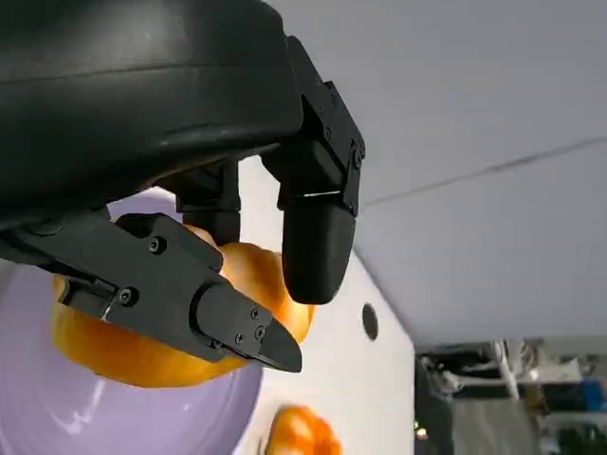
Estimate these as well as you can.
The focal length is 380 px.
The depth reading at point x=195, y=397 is 10.3 in.
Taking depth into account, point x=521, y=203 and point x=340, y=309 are 9.5 in apart.
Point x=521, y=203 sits 16.2 in from the camera.
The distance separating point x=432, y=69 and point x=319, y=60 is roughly 4.1 in.
